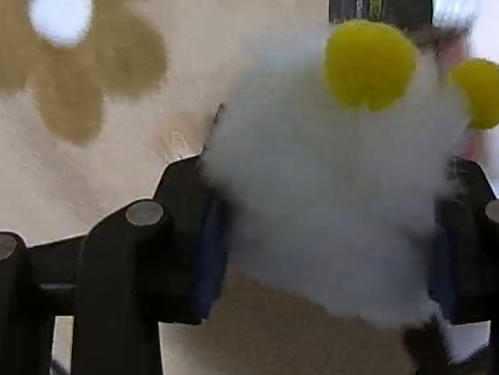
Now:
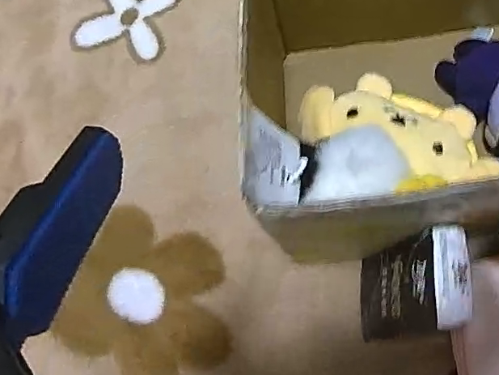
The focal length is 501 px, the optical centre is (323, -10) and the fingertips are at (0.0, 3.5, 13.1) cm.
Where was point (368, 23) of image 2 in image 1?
out of view
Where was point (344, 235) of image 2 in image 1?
out of view
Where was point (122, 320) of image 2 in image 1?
[43, 42]
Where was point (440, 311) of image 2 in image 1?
out of view
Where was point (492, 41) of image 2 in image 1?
out of view
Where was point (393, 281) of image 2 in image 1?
out of view
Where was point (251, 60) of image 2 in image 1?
out of view
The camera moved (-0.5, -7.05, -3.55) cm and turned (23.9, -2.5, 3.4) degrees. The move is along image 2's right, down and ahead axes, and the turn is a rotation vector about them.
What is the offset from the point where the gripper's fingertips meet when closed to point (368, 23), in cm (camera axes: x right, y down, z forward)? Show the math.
Same point in image 1: out of view, so can't triangulate
Depth ≈ 31.3 cm
Right of the camera = (x - centre x) * depth / focal length = (368 - 323) * 31.3 / 501 = 2.8 cm
Down from the camera = (y - centre y) * depth / focal length = (23 - (-10)) * 31.3 / 501 = 2.1 cm
Offset = (right, down, depth) - fingertips = (2.8, 2.1, 31.3) - (0.0, 3.5, 13.1) = (2.8, -1.4, 18.2) cm
Between the fingers? no
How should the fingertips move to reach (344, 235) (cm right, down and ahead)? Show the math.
Same point in image 1: out of view, so can't triangulate
Depth ≈ 19.1 cm
Right of the camera ≈ 0.9 cm
Down from the camera ≈ 10.2 cm
Offset = (right, down, depth) - fingertips = (0.9, 10.2, 19.1) - (0.0, 3.5, 13.1) = (0.9, 6.7, 6.0) cm
Between the fingers? no
